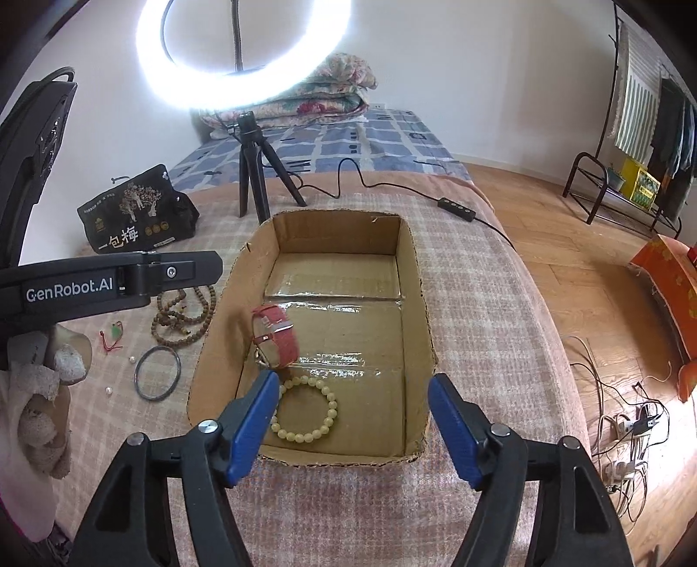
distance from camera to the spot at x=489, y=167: 146.5 centimeters
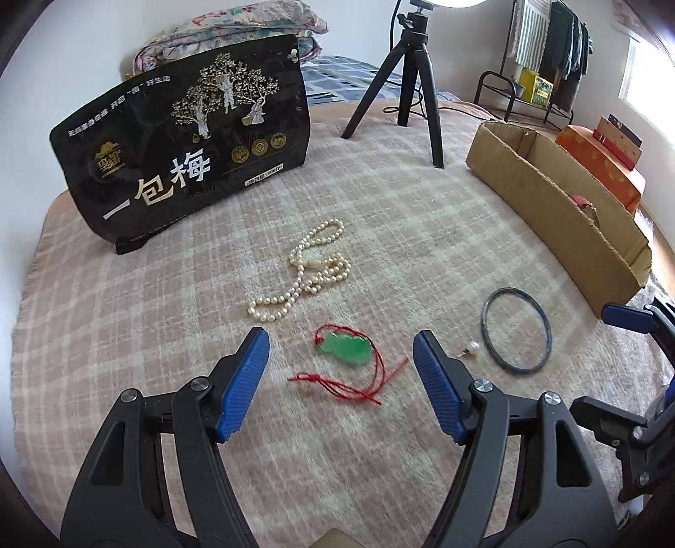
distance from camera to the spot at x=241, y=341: 15.0 centimeters
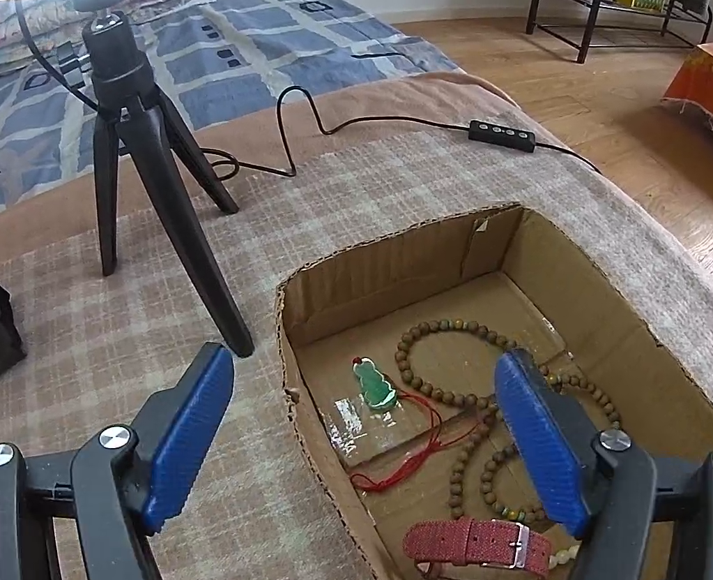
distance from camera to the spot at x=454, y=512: 19.4 centimeters
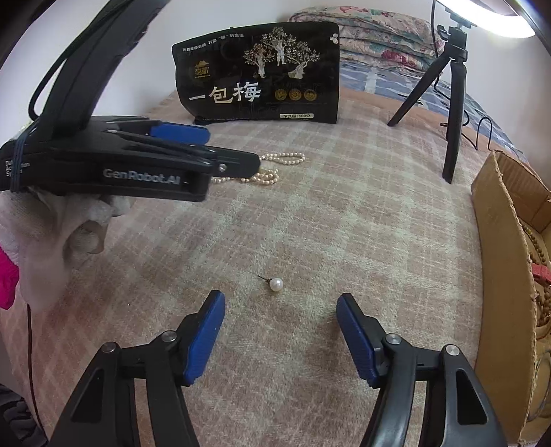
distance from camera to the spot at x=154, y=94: 41.9 centimeters
